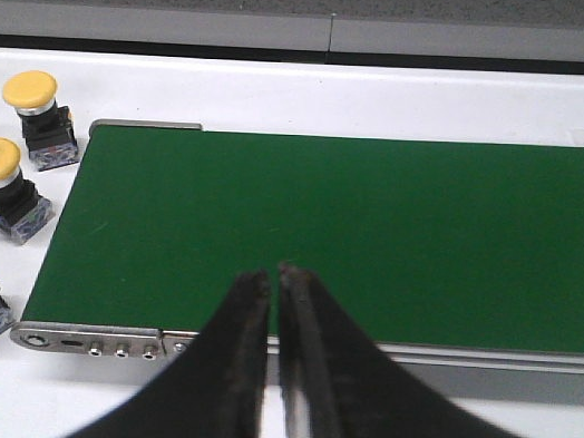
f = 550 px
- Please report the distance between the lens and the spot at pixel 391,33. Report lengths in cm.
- Close to 50.4 cm.
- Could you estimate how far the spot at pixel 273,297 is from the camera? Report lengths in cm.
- Roughly 31.3 cm.
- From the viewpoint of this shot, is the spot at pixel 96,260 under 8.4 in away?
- No
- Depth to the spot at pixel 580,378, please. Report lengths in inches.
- That's 14.1 in.
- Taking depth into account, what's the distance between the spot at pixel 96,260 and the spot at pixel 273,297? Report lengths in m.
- Approximately 0.104 m.
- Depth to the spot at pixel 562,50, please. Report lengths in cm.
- 51.6 cm from the camera.
